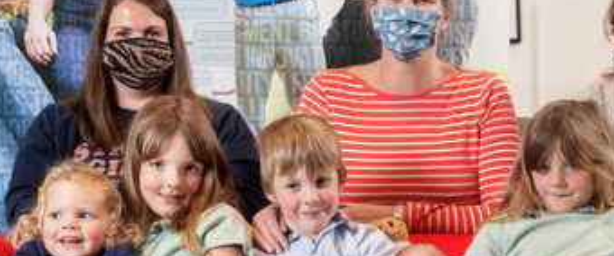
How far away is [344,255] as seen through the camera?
6.86 ft

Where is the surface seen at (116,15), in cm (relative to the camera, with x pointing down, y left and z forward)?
(-29, 49, 257)

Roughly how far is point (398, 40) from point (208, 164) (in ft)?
2.35

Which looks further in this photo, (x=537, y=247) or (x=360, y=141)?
(x=360, y=141)

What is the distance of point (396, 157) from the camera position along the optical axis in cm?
262

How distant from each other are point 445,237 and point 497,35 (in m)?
1.26

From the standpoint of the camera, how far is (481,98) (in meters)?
2.63

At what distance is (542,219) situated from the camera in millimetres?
2182

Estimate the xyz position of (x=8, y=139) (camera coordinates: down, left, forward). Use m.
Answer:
(0.05, 1.11, 3.69)

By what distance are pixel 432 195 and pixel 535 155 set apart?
47cm

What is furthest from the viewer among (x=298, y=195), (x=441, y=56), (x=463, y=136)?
(x=441, y=56)

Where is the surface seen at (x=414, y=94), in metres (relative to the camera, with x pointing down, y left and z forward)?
(-0.09, -0.30, 2.69)

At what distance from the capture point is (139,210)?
222 centimetres

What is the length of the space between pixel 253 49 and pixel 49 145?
3.99 feet

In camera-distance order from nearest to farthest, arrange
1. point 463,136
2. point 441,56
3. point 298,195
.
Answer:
point 298,195 → point 463,136 → point 441,56

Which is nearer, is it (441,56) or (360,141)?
(360,141)

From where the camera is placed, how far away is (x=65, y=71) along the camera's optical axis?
367 cm

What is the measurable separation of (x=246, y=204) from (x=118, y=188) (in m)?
0.33

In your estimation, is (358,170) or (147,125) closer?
(147,125)

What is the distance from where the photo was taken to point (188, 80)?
2592 mm

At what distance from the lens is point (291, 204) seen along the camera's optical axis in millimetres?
2064

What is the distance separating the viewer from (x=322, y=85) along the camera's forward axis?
2.75 metres

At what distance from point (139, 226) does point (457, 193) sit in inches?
34.3
